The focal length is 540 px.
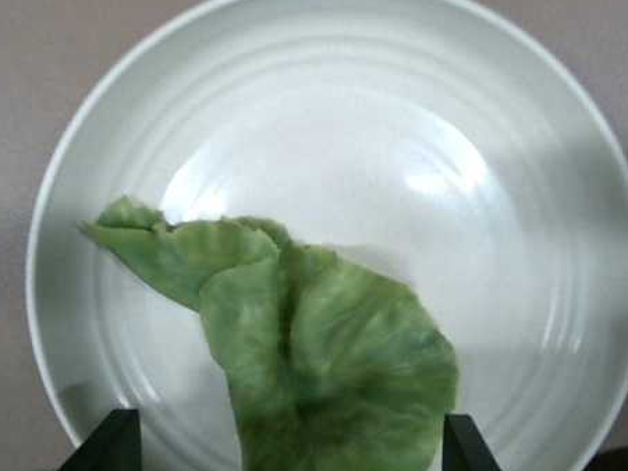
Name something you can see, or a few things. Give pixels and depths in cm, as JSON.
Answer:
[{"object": "leaf", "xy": [322, 385], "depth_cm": 17.6}, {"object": "beige plate", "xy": [503, 177], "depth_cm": 18.6}]

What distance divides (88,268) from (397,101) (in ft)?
0.389

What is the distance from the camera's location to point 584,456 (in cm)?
17.9

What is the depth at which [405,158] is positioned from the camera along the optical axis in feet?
0.613

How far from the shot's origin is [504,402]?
0.632 ft

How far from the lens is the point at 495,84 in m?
0.176

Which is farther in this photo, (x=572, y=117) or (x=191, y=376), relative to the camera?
(x=191, y=376)

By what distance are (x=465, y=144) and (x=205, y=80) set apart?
90mm

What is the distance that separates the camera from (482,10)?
16.3 centimetres

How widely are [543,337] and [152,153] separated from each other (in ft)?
0.493

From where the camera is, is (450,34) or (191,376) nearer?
(450,34)

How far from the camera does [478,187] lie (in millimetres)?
187

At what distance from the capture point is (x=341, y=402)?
0.178m

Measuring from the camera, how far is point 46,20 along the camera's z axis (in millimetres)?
188

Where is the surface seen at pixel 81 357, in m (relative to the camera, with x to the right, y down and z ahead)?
(-0.078, 0.041, 0.182)

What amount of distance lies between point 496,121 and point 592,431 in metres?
0.110

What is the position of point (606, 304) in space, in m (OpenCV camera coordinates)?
(0.099, 0.023, 0.180)
